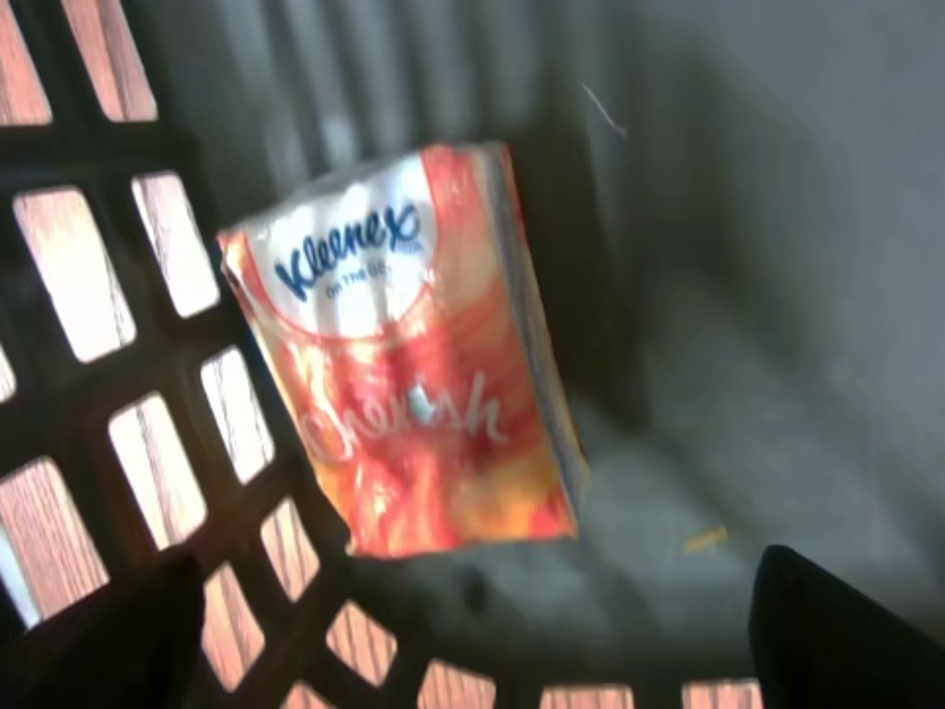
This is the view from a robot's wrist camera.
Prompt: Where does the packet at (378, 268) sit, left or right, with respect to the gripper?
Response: left

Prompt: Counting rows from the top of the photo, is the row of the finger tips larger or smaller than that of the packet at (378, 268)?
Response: larger

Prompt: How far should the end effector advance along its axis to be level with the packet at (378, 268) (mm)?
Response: 36

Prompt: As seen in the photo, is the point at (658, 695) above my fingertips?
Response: no

